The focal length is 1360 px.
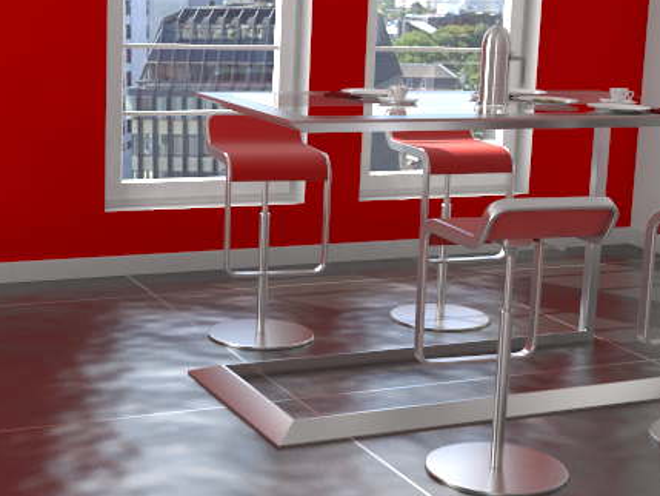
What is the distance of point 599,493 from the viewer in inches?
154

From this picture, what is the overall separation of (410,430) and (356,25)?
2757 millimetres

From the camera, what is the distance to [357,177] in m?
6.73

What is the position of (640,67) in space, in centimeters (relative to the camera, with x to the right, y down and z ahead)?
(167, -97, 735)

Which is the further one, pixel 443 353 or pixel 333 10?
pixel 333 10

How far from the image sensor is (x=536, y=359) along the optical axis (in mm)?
5221

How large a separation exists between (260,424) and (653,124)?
65.2 inches

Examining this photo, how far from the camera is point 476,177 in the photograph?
23.5 ft

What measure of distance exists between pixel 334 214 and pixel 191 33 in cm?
114

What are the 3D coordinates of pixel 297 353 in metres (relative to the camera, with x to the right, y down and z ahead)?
(-0.12, 0.40, 5.16)

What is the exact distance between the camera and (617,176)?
743cm

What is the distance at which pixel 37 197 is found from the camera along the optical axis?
605cm

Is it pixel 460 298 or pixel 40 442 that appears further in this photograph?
pixel 460 298

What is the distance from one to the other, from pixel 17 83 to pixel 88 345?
140 cm

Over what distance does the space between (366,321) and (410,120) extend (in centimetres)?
169

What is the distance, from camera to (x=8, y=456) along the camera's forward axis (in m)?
3.99

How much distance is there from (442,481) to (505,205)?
859 mm

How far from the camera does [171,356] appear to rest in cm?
505

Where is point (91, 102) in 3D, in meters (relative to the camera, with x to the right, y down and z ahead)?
(-1.06, -0.65, 6.06)

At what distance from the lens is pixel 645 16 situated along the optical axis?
23.9 feet

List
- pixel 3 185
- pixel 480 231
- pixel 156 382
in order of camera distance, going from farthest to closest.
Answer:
pixel 3 185, pixel 156 382, pixel 480 231

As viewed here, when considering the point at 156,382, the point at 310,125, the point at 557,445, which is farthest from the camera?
the point at 156,382
